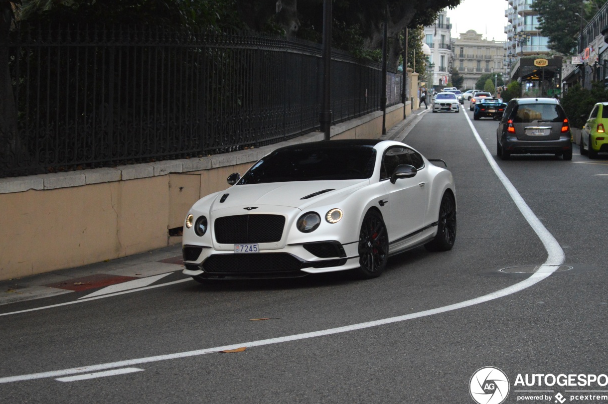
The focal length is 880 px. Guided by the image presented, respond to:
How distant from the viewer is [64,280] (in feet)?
32.2

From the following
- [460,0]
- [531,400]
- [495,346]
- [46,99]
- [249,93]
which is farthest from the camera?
[460,0]

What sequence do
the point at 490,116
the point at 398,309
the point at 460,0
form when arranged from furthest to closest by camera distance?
the point at 490,116
the point at 460,0
the point at 398,309

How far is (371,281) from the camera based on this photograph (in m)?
8.81

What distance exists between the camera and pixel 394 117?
45105 mm

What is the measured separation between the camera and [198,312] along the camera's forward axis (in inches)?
301

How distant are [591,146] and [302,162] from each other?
1688cm

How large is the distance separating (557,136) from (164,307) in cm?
1780

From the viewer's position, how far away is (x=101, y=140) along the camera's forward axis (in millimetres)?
11135

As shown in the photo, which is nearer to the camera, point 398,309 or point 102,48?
point 398,309

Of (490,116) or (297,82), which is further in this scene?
(490,116)

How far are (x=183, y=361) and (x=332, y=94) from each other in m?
17.5

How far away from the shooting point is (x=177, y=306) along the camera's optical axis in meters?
8.03

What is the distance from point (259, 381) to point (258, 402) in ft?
1.38

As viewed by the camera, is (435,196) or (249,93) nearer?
(435,196)

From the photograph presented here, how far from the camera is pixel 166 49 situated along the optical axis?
12.5m

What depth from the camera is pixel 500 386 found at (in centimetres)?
509

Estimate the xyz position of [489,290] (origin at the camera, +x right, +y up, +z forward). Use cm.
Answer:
(168, -81, 797)

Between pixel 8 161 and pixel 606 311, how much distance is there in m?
6.62

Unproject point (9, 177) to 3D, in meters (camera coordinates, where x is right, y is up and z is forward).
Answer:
(-3.35, 0.28, 10.00)

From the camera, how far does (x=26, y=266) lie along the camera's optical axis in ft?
32.6

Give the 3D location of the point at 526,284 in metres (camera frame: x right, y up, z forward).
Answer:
(2.09, -0.77, 8.23)

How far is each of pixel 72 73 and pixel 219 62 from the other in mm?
3295
